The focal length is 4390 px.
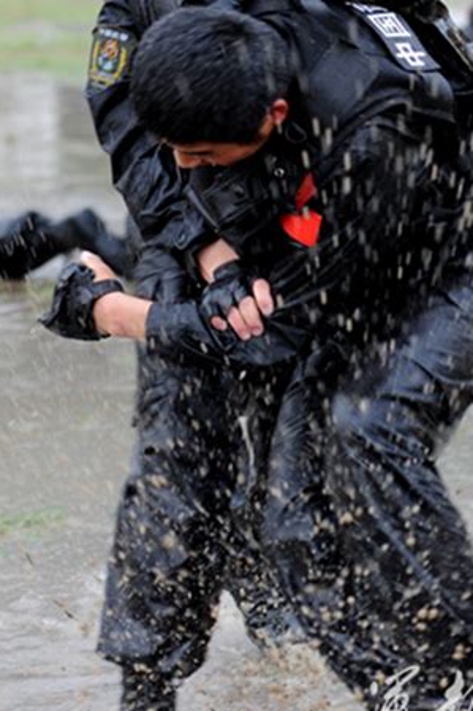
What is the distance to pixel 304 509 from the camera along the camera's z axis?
816 centimetres

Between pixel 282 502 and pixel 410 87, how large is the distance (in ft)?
2.84

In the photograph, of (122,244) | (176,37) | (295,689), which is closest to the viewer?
(176,37)

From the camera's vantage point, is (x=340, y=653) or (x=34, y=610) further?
(x=34, y=610)

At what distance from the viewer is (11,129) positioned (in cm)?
2356

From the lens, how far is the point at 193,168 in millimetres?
7931

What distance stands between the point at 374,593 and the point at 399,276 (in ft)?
2.07

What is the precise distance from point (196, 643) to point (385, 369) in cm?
91

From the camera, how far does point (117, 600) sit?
27.9ft

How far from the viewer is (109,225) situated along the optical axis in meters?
18.0

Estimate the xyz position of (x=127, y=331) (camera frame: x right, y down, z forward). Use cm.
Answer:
(-21, -5, 834)

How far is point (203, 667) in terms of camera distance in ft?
31.7

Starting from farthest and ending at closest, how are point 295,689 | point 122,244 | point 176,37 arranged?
point 122,244 → point 295,689 → point 176,37

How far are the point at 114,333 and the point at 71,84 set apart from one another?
60.3ft

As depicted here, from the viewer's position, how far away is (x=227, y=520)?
8.68 meters

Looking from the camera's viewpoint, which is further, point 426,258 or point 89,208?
point 89,208

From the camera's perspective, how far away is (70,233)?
52.2 feet

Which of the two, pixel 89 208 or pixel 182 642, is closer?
pixel 182 642

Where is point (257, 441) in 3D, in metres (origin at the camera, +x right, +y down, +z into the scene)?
(0.04, 0.17, 8.54)

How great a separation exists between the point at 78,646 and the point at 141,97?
2.61m

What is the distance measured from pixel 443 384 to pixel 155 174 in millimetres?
931

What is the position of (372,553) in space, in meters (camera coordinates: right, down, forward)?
(0.24, 0.35, 7.86)

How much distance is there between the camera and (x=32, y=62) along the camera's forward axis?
94.5 feet
